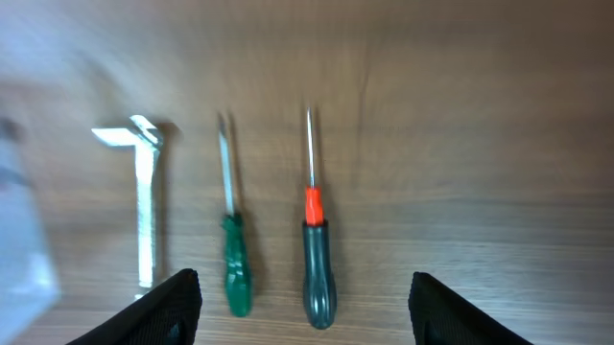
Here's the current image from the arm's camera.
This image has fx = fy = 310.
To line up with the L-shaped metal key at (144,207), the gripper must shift left.
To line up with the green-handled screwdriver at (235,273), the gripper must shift left.
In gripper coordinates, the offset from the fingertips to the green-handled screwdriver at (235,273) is 46 mm left, 75 mm down and 86 mm forward.
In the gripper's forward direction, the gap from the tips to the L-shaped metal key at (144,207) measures 111 mm.
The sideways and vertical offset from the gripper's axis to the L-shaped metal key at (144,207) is 110 mm left and 40 mm down.
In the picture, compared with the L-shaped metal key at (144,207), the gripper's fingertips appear lower.
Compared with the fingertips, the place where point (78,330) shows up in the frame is lower.
